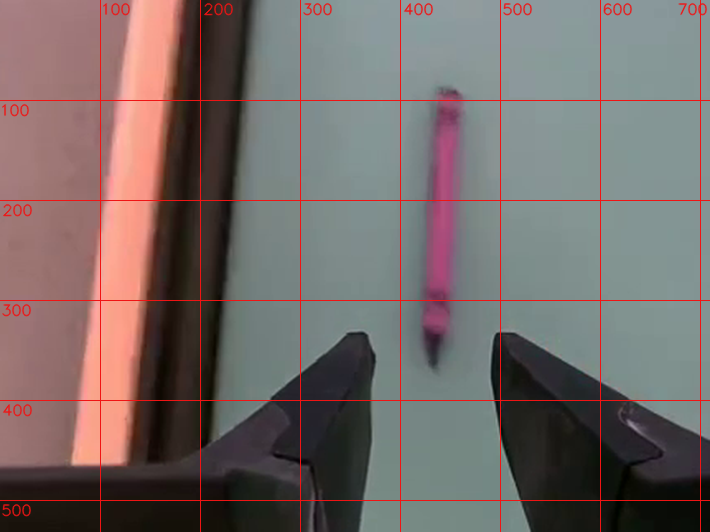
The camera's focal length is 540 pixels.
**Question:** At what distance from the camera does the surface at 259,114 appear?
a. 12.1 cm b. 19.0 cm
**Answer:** b

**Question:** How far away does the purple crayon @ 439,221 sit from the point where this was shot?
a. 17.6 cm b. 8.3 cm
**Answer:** a

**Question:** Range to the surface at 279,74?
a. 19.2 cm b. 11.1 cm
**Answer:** a

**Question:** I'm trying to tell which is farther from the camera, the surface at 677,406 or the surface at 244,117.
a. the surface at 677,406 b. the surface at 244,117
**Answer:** b

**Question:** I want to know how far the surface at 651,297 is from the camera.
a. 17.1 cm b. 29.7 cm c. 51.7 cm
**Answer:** a

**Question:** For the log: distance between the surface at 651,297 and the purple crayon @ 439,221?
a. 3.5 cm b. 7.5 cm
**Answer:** b

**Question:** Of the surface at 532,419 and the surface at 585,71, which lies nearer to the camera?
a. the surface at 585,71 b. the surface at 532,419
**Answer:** b

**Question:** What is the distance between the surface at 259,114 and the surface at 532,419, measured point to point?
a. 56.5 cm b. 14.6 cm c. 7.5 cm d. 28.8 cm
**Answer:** b

